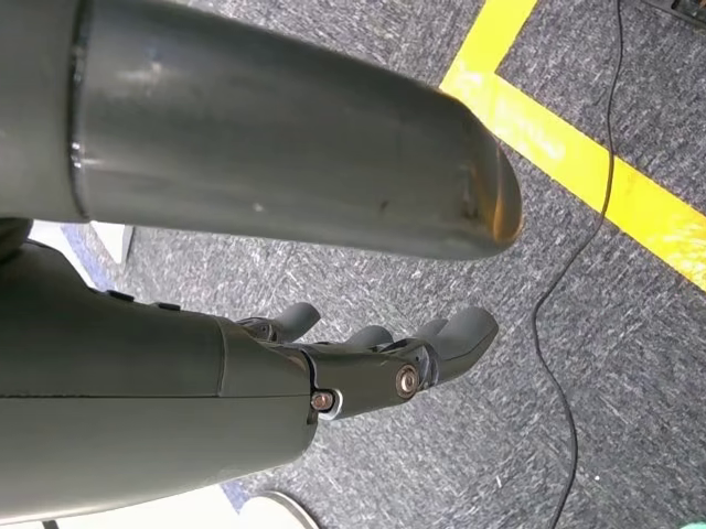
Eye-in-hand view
The vector from point (698, 101) to the carpet located at (667, 386) has a length of 29.5 cm.
The camera sees the carpet located at (667, 386) at a depth of 50.4 cm.
In this image, the depth of point (576, 312) is roughly 55.2 cm.
The camera is separated from point (521, 282) by 58.9 cm.
Point (412, 436) has a depth from the camera of 72.7 cm.
Of point (705, 466) and point (512, 451), the more distant from the viewpoint is point (512, 451).
